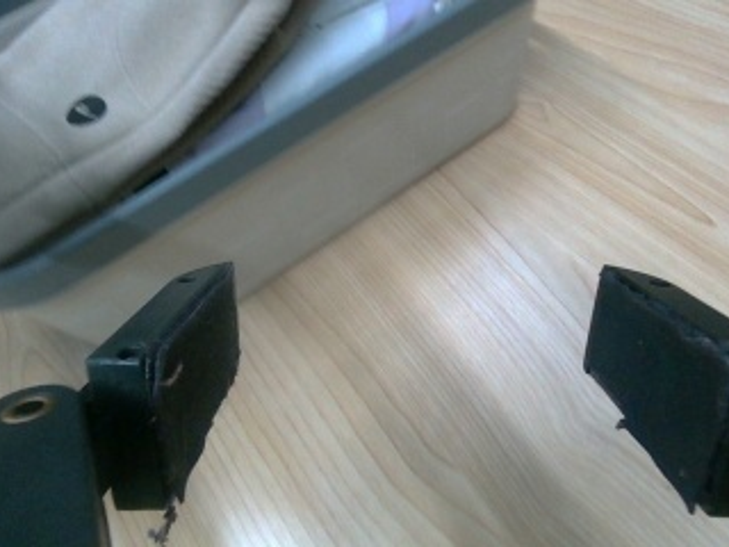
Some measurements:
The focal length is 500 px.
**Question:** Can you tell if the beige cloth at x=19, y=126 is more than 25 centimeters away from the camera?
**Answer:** no

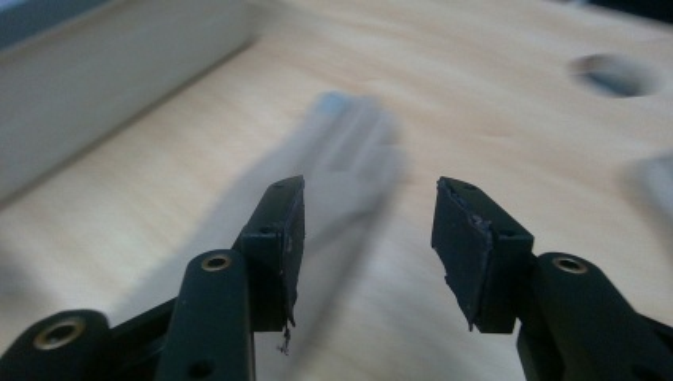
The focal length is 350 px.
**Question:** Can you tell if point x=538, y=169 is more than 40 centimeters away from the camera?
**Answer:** no

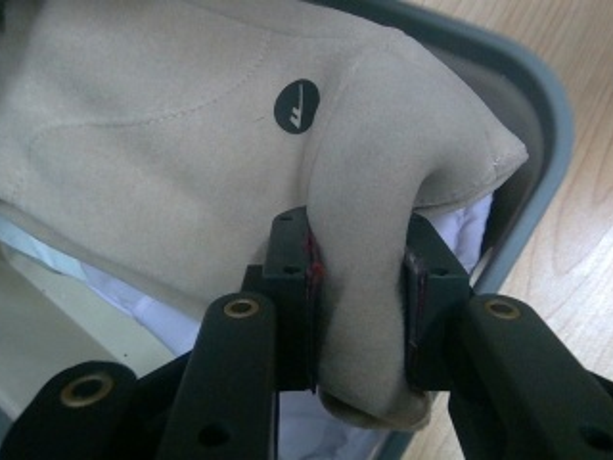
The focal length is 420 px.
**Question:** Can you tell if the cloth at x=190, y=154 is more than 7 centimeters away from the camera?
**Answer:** yes

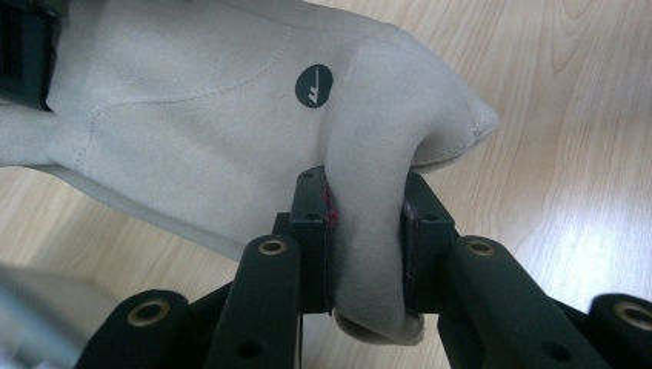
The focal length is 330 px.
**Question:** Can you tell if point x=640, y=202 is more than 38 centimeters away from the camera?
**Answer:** no

